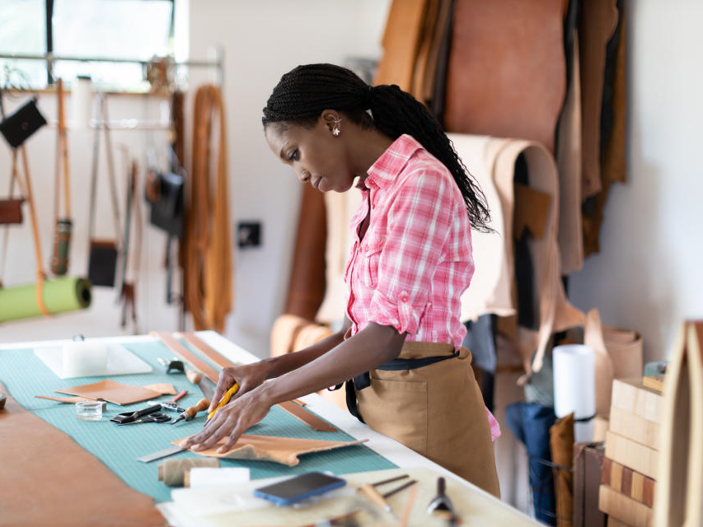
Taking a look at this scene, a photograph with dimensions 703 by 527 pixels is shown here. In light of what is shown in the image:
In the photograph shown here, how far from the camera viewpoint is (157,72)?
12.1ft

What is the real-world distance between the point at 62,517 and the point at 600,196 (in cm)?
225

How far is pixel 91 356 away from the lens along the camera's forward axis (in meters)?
2.01

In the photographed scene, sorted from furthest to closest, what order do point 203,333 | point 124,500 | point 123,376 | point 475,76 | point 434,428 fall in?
point 475,76
point 203,333
point 123,376
point 434,428
point 124,500

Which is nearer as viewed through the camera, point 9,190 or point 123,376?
point 123,376

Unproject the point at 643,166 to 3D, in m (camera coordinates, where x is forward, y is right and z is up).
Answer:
(2.80, 0.98, 0.33)

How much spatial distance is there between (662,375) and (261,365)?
112 cm

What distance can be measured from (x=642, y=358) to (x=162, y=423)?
70.9 inches

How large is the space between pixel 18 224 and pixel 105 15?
3.92 ft

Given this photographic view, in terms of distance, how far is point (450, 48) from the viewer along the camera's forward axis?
10.7ft

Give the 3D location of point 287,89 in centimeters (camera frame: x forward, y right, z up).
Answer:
(161, -12, 34)

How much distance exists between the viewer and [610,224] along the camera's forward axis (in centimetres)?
295

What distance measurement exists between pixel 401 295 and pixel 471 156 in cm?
149

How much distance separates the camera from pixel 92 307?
390 centimetres

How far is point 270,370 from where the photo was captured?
5.92 ft

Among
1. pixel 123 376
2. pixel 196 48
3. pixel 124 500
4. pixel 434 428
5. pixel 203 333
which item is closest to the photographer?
pixel 124 500

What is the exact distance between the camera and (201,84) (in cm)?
400

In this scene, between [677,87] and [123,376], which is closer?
[123,376]

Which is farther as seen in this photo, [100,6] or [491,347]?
[100,6]

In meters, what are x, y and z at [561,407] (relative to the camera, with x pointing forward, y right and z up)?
(2.70, 0.68, -0.47)

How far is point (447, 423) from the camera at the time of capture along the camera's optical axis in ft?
5.24

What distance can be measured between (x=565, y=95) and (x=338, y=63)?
1656 millimetres

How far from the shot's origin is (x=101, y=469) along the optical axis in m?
1.36
